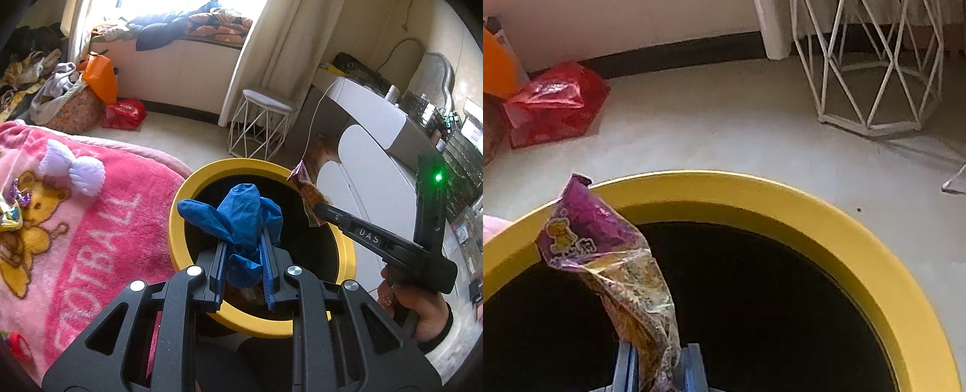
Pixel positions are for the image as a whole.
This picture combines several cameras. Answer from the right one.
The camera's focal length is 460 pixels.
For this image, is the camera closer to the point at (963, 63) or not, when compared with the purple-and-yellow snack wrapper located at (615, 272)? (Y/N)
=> N
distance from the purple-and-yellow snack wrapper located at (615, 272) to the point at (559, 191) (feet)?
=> 3.8 ft
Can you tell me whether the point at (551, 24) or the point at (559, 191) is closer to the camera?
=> The point at (559, 191)
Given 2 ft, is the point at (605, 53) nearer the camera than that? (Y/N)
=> N
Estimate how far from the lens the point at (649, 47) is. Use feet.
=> 4.9 ft
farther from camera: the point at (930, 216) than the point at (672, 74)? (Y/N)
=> N
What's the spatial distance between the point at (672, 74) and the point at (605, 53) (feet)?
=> 0.9 ft
